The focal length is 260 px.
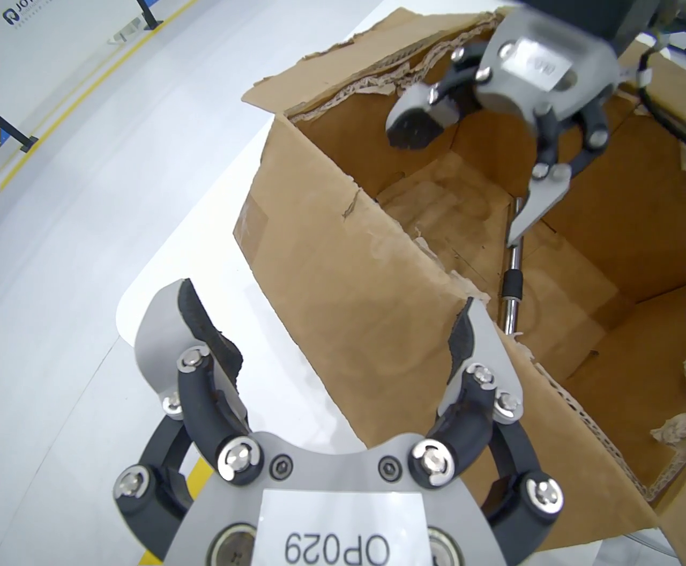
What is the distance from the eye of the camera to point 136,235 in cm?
119.5

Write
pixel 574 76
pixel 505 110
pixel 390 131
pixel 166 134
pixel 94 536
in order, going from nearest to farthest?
pixel 574 76 < pixel 505 110 < pixel 390 131 < pixel 94 536 < pixel 166 134

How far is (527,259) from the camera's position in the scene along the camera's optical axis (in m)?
0.287

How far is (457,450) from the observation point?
6.5cm

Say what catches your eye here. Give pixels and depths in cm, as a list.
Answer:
- rod (511, 284): 26.4 cm

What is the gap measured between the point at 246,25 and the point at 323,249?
242.6cm

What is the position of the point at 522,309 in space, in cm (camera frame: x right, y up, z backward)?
(20.6, -2.5, -26.9)

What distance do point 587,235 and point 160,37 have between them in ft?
9.450

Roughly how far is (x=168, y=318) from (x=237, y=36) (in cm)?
239.7

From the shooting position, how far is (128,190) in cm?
129.9

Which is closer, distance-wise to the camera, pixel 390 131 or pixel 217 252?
pixel 390 131

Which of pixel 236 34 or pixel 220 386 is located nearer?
pixel 220 386

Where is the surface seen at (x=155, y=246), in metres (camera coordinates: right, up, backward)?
(-0.807, 0.182, -1.162)

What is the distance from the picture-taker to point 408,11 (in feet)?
0.894

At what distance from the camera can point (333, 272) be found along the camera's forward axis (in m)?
0.171

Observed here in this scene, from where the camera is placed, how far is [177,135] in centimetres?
138.7

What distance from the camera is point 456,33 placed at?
21.1 cm

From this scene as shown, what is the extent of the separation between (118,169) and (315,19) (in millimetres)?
1574
